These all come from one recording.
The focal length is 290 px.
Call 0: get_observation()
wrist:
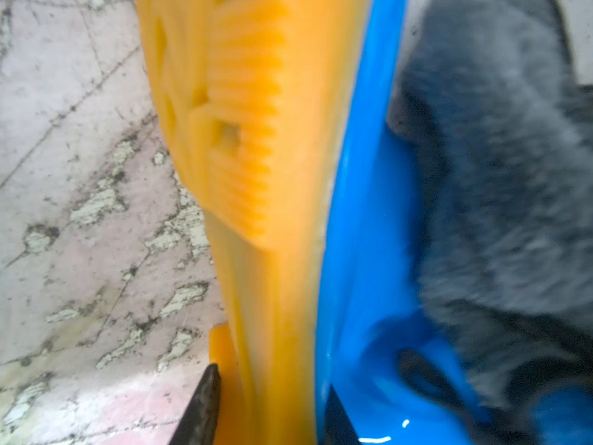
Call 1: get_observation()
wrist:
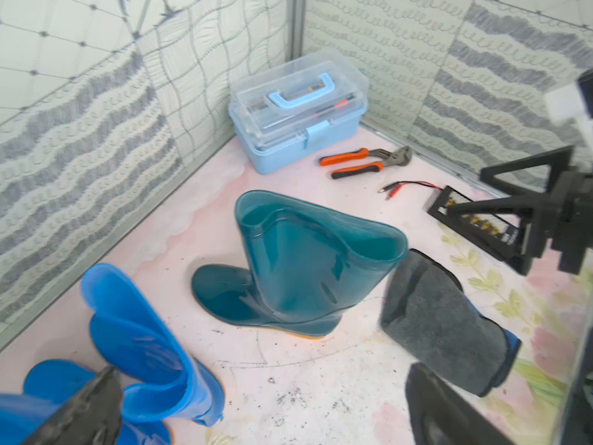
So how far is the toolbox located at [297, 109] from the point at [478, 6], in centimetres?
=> 31.8
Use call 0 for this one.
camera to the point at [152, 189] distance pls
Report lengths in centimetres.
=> 9.9
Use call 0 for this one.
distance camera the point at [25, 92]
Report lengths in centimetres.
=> 8.0
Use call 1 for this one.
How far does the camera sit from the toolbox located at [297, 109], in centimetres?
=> 55.2
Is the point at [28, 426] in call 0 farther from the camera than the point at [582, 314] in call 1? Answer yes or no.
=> no
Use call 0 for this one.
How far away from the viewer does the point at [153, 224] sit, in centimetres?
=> 10.1
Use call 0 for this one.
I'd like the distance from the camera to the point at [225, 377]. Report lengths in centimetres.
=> 9.1
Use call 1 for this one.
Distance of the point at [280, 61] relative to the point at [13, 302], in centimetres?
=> 72.8
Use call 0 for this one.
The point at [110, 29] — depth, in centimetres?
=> 8.6
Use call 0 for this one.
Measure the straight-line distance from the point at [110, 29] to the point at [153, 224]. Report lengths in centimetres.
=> 6.0
